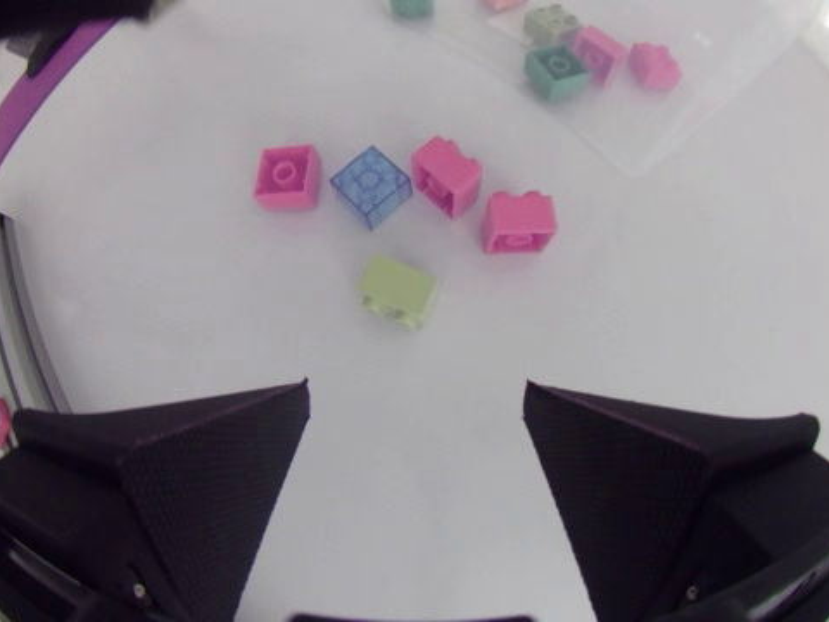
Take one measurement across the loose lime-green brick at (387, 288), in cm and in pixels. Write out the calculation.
Real size ≈ 3.2 cm
Edges: (362, 278), (429, 305)
Size in pixels = √((429 - 362)² + (305 - 278)²) = 72 px
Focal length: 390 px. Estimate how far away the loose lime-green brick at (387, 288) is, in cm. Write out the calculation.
Distance from the camera = focal length × real size / size in pixels = 390 × 3.2 / 72 = 17.3 cm
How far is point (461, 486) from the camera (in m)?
0.179
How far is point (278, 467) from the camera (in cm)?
8.7
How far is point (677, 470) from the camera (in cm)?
4.4
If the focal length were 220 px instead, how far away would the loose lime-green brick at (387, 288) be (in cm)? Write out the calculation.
Distance from the camera = focal length × real size / size in pixels = 220 × 3.2 / 72 = 9.8 cm
